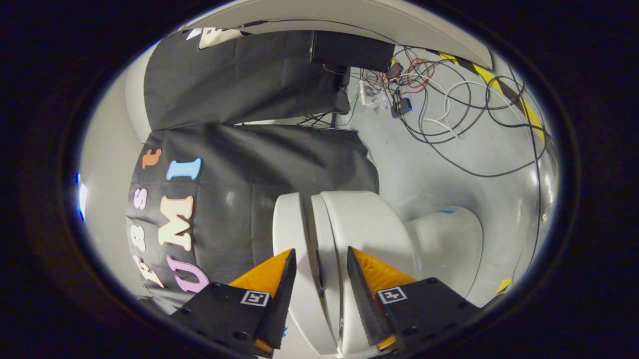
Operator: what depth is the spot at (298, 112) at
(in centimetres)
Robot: 111.0
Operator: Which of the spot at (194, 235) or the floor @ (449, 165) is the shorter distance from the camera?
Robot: floor @ (449, 165)
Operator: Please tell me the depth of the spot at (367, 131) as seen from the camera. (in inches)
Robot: 36.9
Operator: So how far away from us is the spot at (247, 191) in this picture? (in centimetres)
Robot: 83.4
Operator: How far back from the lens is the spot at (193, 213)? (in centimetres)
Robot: 69.6
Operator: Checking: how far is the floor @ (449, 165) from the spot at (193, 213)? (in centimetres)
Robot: 115.7
